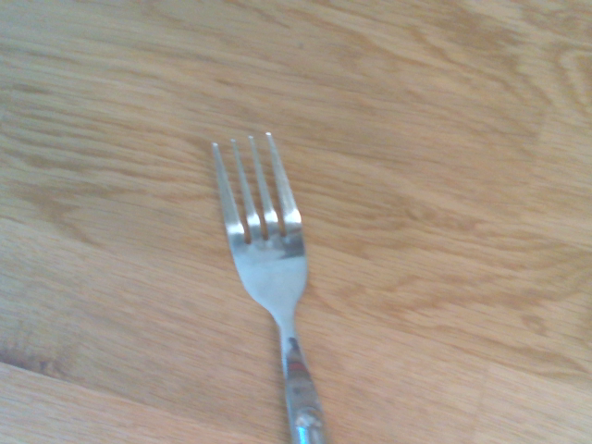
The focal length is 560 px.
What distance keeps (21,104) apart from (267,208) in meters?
0.100

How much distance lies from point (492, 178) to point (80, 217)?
0.512 ft

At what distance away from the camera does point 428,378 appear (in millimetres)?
209

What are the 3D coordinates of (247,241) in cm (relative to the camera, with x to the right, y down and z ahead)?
(-1.9, 1.0, 21.1)

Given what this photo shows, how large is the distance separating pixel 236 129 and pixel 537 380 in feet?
0.481

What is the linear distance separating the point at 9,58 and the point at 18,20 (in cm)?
1.5

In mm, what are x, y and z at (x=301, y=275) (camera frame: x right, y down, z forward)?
(1, 22, 208)

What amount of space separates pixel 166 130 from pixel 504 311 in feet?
0.473

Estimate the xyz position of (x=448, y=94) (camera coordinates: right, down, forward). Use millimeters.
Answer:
(58, -47, 217)

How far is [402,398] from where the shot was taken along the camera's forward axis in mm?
208

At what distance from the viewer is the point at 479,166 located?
215 millimetres

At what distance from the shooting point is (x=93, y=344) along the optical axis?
20.7 centimetres

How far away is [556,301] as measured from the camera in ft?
0.695

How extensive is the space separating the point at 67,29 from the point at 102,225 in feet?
0.249

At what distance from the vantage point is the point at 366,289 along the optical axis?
21.1 cm

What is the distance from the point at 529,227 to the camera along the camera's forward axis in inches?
8.42

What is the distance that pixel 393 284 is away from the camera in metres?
0.211

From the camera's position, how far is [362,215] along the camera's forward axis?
0.213 metres
